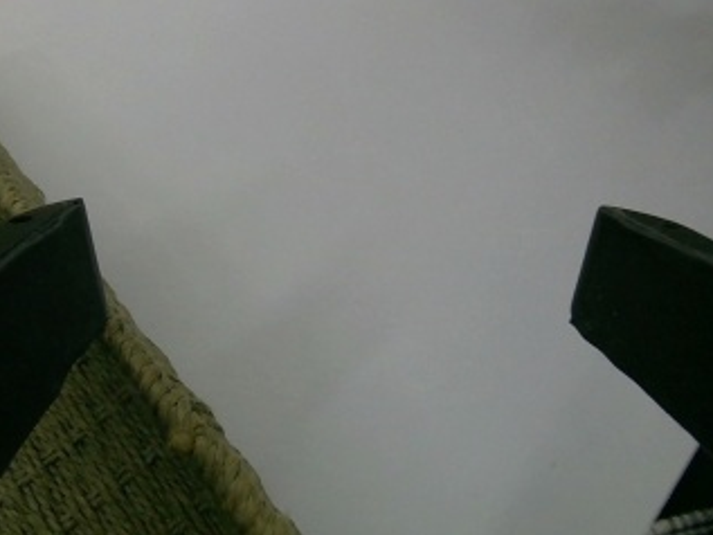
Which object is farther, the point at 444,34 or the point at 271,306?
the point at 444,34

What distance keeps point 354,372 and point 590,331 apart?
0.458 feet

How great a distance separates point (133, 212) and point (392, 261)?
13.8 centimetres

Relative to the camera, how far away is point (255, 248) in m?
0.246

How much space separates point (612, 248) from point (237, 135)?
24.5cm

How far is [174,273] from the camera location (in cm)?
23.1

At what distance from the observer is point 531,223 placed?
28.3 cm

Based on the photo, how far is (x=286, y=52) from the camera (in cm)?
33.8

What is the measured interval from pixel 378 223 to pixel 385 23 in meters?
0.192

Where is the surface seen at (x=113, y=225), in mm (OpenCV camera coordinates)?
(-125, -21, 240)

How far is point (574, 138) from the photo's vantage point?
0.329 m

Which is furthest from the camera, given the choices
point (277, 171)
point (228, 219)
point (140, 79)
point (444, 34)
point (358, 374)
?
point (444, 34)

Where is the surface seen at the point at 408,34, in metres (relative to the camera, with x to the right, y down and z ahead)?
(0.038, -0.173, 0.367)

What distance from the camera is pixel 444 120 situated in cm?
32.1

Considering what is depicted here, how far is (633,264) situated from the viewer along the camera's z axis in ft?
0.266

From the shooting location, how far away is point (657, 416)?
0.232 m

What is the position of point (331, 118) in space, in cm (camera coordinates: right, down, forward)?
(-1.6, -9.4, 30.7)

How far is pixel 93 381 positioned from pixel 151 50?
0.769 feet

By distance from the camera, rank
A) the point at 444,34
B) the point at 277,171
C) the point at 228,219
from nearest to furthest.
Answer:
the point at 228,219
the point at 277,171
the point at 444,34

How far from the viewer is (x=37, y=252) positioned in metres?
0.067

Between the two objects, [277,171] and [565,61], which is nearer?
[277,171]

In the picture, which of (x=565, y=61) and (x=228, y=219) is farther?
(x=565, y=61)

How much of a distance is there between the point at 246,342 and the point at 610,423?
0.166 m
